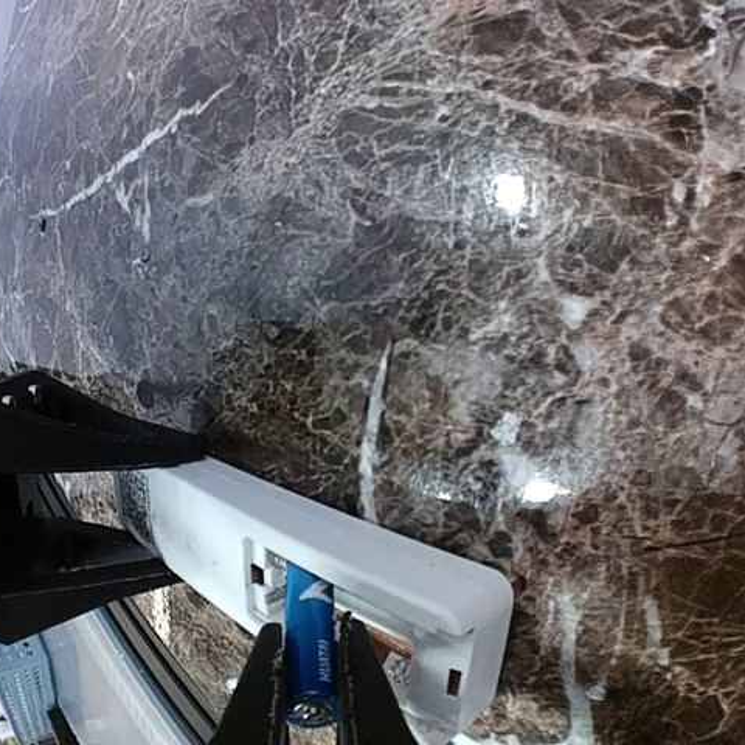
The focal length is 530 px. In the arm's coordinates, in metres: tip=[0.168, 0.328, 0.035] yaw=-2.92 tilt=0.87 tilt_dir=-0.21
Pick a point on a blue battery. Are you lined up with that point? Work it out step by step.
Blue battery: at (312, 655)
Where the gripper would land if it went straight down: (311, 643)
Error right in the image ≈ 0.006 m
Error up in the image ≈ 0.003 m
Image right, in the arm's axes = (cos(yaw), sin(yaw)) = (cos(-2.92), sin(-2.92)) = (-0.976, -0.220)
Image up, in the arm's axes = (-sin(yaw), cos(yaw)) = (0.220, -0.976)
Move = error right × image right + error up × image up = 0.006 × (-0.976, -0.220) + 0.003 × (0.220, -0.976) = (-0.005, -0.004) m
Goal = tip + move = (0.168, 0.328) + (-0.005, -0.004) = (0.163, 0.324) m
Length of the move = √((-0.005)² + (-0.004)²) = 0.006 m
Lined up (within 0.02 m)? 0.006 < 0.02, so yes
